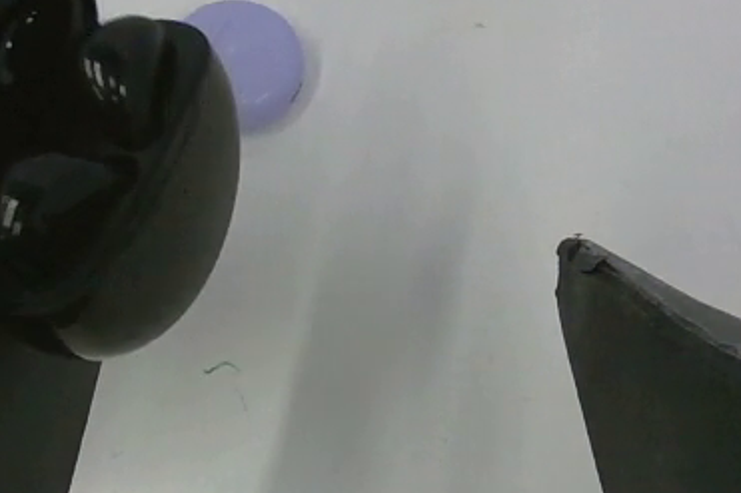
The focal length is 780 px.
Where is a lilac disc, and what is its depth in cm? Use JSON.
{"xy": [256, 44], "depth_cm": 26.7}
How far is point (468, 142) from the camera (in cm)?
27.7
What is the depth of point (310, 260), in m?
0.259
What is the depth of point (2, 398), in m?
0.101
